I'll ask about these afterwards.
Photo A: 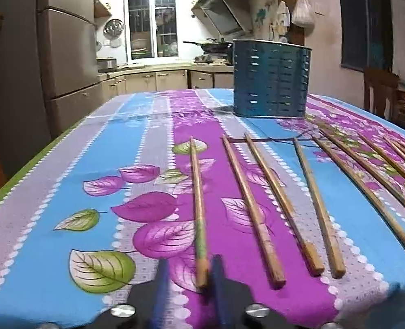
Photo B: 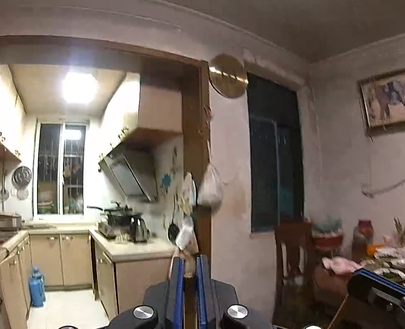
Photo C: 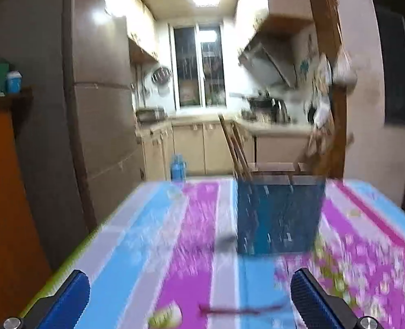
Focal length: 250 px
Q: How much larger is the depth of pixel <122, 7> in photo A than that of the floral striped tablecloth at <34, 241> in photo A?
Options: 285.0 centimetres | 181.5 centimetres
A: 285.0 centimetres
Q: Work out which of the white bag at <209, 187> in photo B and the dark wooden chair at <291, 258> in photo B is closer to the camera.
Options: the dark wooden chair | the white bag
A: the white bag
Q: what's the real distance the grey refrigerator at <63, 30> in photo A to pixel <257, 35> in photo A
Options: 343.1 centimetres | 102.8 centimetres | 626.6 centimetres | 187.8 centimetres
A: 187.8 centimetres
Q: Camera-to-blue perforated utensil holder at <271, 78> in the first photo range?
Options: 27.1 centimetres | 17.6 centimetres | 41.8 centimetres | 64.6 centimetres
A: 41.8 centimetres
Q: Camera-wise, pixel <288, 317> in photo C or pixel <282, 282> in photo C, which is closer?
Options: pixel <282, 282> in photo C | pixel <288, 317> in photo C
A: pixel <288, 317> in photo C
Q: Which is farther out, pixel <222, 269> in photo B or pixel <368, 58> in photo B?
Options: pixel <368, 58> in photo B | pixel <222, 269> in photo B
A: pixel <368, 58> in photo B
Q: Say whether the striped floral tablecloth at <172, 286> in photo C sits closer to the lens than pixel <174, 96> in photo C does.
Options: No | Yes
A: Yes
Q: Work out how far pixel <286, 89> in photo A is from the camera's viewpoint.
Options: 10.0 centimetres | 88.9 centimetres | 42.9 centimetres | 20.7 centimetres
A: 42.9 centimetres
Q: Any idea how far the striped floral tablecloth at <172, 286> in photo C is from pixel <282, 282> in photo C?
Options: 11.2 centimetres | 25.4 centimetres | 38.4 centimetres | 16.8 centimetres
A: 16.8 centimetres
